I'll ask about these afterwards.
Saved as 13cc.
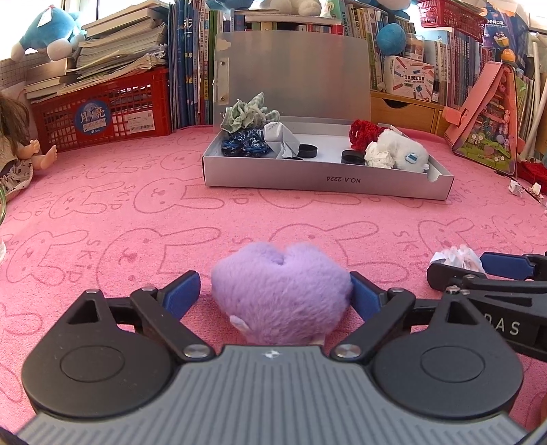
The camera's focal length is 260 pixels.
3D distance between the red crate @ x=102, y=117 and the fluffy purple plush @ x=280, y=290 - 537 mm
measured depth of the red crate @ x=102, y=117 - 424 mm
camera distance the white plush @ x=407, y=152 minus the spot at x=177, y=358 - 224 mm
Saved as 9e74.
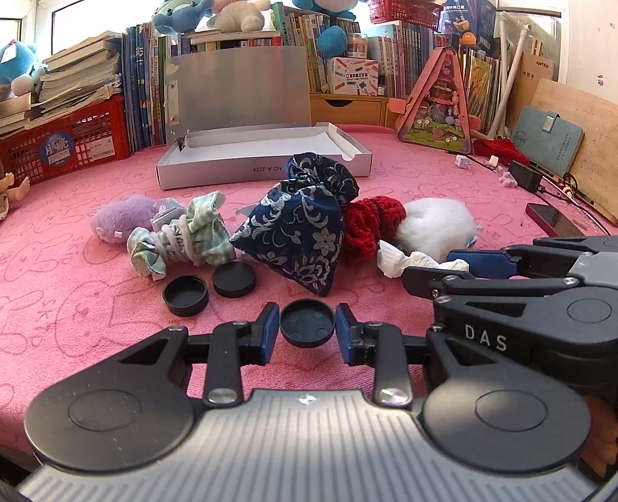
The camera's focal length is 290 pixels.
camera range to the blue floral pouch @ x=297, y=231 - 182 mm
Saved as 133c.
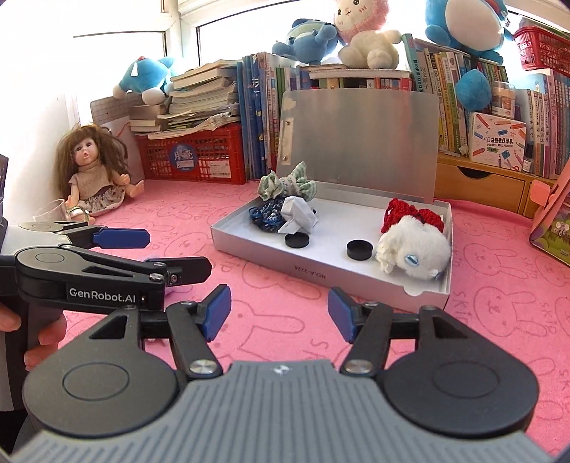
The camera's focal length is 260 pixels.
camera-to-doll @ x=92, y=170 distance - 497 mm
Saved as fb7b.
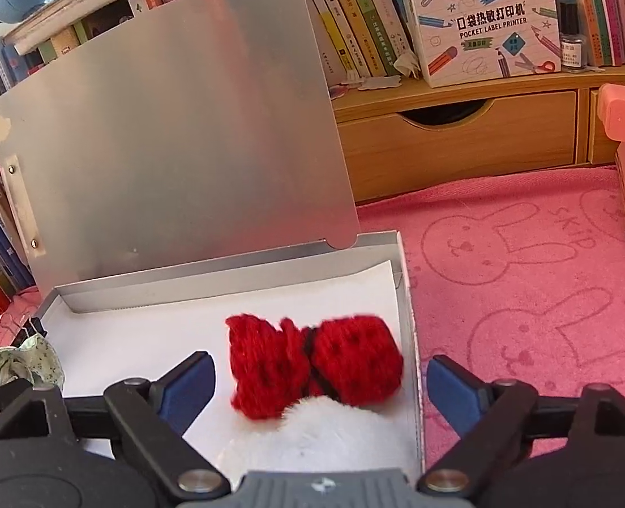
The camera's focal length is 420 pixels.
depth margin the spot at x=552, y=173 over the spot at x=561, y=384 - 113 mm
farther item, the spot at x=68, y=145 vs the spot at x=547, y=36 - the spot at x=68, y=145
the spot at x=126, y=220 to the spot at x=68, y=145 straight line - 84 mm
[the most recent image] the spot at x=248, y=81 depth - 275 mm
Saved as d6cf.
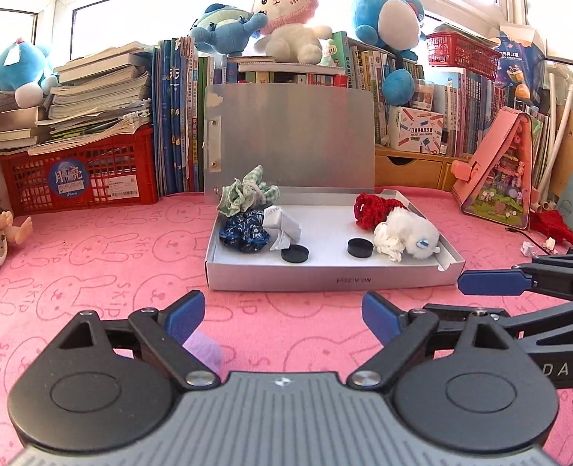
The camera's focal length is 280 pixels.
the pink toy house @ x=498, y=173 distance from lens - 437 mm
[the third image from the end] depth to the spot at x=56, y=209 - 306 mm
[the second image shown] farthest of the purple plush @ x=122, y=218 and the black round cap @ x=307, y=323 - the purple plush
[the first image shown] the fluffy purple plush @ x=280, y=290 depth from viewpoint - 112 mm
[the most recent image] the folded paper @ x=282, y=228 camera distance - 336 mm
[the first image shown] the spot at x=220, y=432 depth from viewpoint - 34 mm
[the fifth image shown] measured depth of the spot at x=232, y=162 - 462 mm
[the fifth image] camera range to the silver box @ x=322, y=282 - 273 mm
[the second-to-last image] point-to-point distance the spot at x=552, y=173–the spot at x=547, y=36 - 110 mm
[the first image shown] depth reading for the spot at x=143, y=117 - 437 mm
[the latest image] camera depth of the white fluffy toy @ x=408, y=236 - 317 mm
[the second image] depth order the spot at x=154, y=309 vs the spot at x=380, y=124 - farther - the spot at x=380, y=124
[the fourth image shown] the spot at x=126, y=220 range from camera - 329 mm
